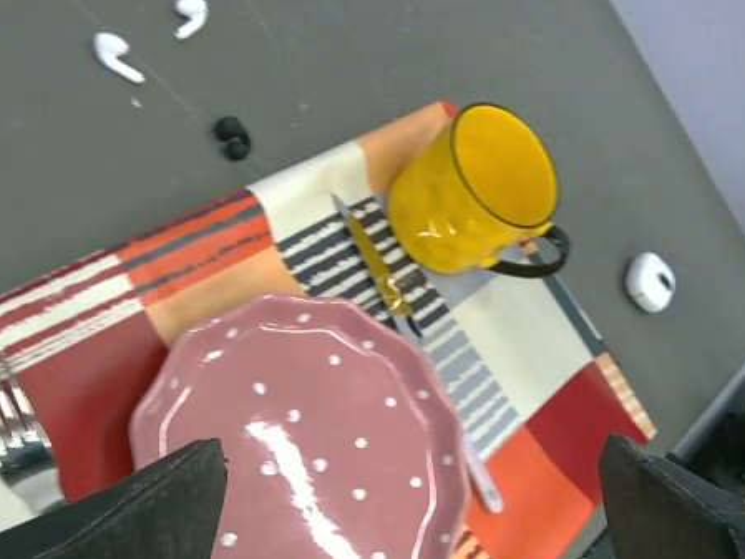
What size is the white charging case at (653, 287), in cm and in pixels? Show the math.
Physical size ≈ 5.2 cm
Edges: (628, 262), (669, 303)
Size in pixels = √((669 - 628)² + (303 - 262)²) = 58 px
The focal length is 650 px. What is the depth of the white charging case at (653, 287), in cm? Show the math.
Distance = focal length × physical size / size in pixels = 650 × 5.2 / 58 = 58.3 cm
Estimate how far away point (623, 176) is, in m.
0.639
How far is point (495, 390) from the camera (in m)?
0.464
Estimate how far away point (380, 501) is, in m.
0.379
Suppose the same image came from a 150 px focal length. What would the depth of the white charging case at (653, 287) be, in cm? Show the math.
Distance = focal length × physical size / size in pixels = 150 × 5.2 / 58 = 13.4 cm
